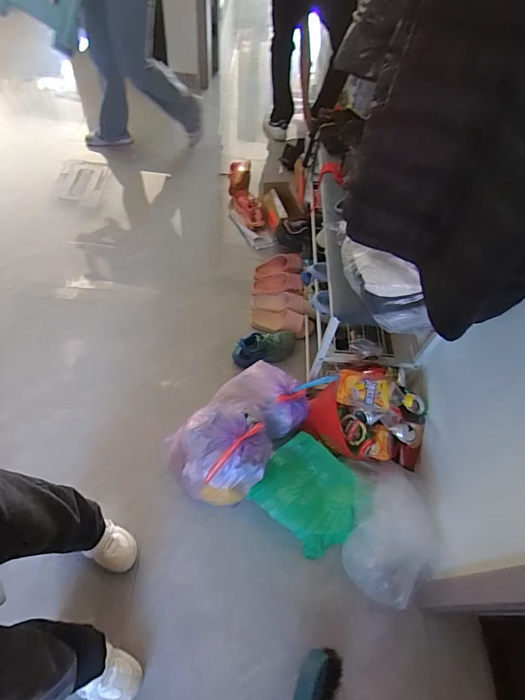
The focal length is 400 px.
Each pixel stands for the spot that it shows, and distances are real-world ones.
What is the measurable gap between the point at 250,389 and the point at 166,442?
0.315 metres

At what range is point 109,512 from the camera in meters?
1.148

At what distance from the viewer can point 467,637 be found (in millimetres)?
1008

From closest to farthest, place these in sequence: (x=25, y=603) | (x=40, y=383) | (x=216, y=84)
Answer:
1. (x=25, y=603)
2. (x=40, y=383)
3. (x=216, y=84)

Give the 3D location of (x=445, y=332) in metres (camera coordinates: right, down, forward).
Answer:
(0.348, -0.033, 0.757)

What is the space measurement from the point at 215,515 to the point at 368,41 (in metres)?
1.364

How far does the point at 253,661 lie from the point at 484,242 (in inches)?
43.03

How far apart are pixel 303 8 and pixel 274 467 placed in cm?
187.1

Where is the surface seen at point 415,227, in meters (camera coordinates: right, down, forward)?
(0.316, -0.253, 0.821)

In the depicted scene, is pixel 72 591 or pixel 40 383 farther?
pixel 40 383

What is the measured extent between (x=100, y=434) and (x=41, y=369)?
1.134 feet

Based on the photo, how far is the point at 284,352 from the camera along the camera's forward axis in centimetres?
144.4

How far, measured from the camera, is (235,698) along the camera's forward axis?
37.86 inches

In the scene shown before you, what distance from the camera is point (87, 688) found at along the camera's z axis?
0.885 m

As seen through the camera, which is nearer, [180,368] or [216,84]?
[180,368]

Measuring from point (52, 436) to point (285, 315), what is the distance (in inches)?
35.47

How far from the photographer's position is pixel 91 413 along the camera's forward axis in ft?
4.363

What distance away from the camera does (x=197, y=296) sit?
161.9 centimetres

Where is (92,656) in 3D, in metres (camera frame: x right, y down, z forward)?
(-0.369, 0.664, 0.862)

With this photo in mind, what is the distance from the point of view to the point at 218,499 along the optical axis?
1064 mm

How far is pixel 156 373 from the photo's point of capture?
1.421 m

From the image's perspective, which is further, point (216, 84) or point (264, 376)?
point (216, 84)

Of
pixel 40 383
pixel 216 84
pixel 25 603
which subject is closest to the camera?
pixel 25 603
